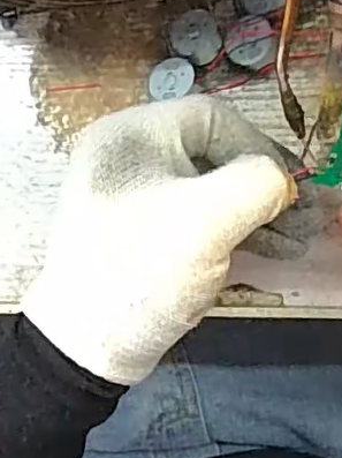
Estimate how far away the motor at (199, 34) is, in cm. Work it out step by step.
Endpoints: (198, 9), (198, 67)
Real span ≈ 2.8 cm
Span in the image = 67 - 9 = 58 px
Focal length ≈ 640 px
Depth = focal length * real span / span in the image = 640 * 2.8 / 58 = 30.9 cm
